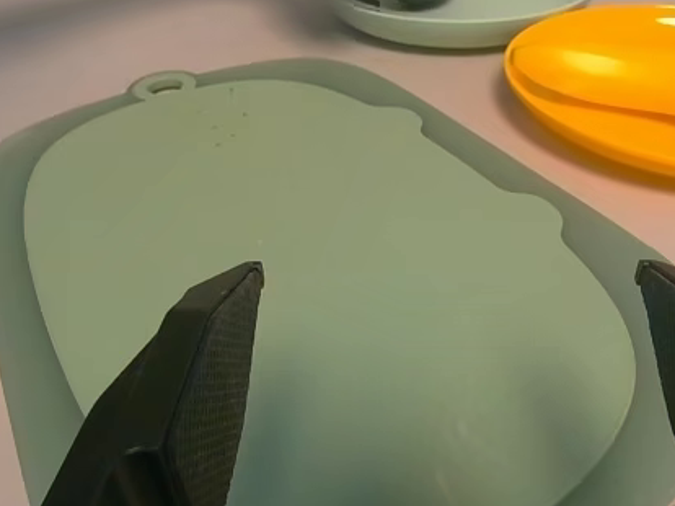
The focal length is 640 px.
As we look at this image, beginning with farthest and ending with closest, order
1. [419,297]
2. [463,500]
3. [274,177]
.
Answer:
1. [274,177]
2. [419,297]
3. [463,500]

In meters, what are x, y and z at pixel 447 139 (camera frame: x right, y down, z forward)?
(0.053, -0.055, 0.305)

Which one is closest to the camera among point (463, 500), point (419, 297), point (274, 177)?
point (463, 500)

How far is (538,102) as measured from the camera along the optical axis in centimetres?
31.8

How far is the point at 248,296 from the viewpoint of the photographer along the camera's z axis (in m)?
0.120

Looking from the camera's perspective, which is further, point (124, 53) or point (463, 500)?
point (124, 53)

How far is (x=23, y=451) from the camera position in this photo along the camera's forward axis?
0.610ft

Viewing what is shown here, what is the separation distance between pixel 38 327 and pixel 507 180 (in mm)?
191

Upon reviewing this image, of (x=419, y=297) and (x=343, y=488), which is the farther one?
(x=419, y=297)

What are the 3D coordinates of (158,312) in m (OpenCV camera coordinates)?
(-0.060, 0.020, 0.225)

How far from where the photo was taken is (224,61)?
1.283ft

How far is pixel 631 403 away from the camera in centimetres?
18.3

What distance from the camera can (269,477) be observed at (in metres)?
0.173

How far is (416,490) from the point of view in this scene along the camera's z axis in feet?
0.548

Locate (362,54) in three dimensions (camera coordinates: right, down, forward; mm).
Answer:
(16, -121, 389)

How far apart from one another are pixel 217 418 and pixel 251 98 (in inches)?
10.56

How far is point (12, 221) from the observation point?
0.273 meters

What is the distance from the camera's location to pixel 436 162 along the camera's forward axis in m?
0.288

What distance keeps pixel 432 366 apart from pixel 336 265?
58 millimetres

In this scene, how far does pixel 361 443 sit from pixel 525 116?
0.207 meters

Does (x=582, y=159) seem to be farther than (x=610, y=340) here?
Yes

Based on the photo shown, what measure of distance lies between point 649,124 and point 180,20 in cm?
31.2

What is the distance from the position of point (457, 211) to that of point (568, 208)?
0.046 metres
